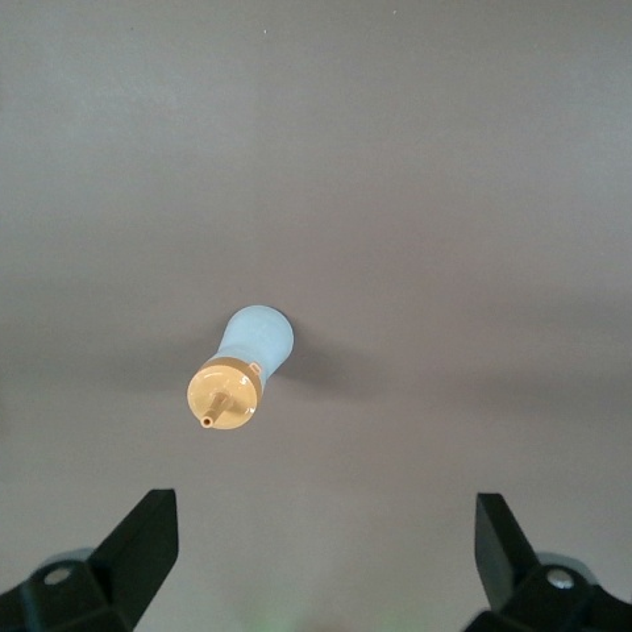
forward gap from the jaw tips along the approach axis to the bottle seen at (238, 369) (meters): 0.217
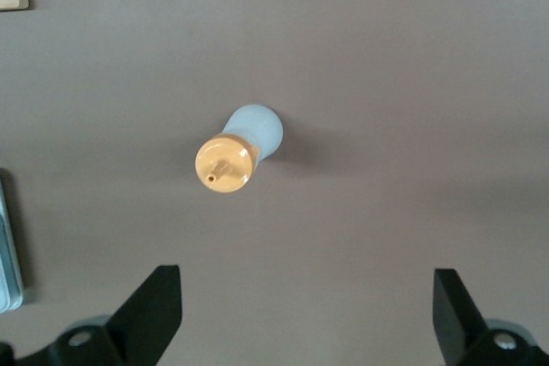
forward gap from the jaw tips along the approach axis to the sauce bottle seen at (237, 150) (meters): 0.232
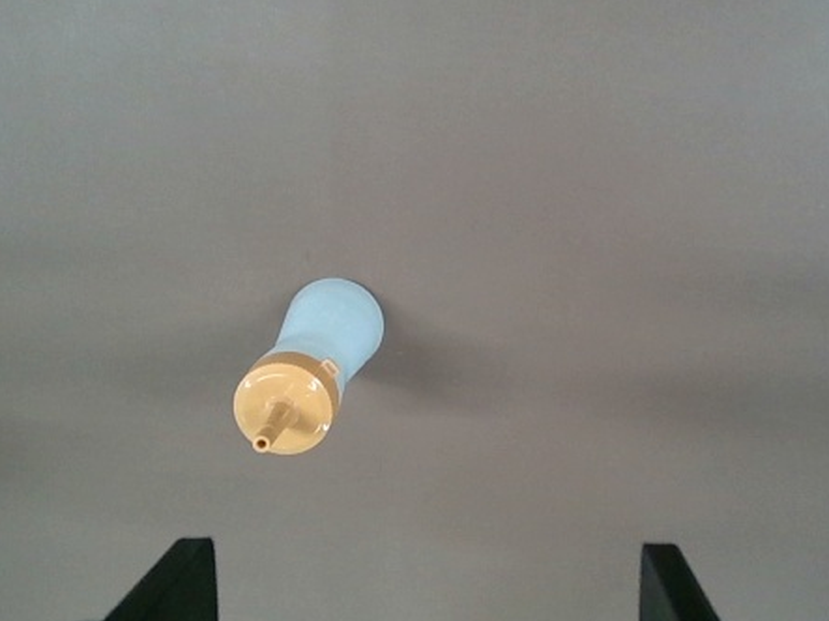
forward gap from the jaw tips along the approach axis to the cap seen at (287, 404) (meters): 0.213
